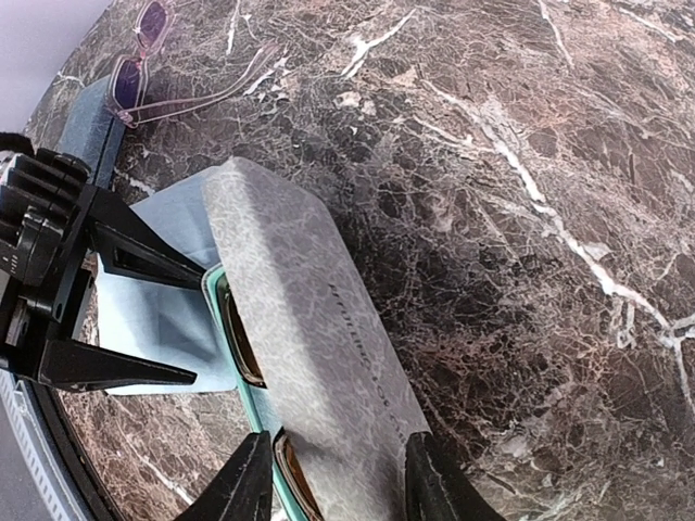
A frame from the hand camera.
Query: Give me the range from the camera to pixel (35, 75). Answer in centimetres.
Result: Approximately 39.9 cm
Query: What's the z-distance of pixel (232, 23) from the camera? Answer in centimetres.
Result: Approximately 26.1 cm
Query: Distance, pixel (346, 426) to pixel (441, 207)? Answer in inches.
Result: Approximately 4.6 in
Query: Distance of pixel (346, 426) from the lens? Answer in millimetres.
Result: Approximately 90 mm
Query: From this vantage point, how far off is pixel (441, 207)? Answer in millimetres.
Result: Approximately 173 mm
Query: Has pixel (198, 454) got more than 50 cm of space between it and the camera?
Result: No
